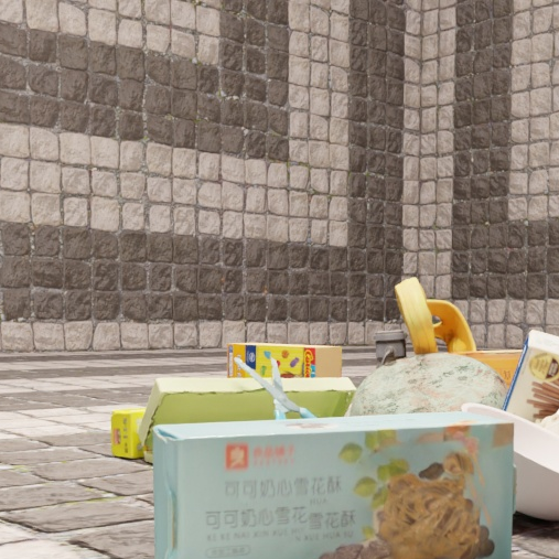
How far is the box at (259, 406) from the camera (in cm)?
86.7
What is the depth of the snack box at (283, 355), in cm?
106.4
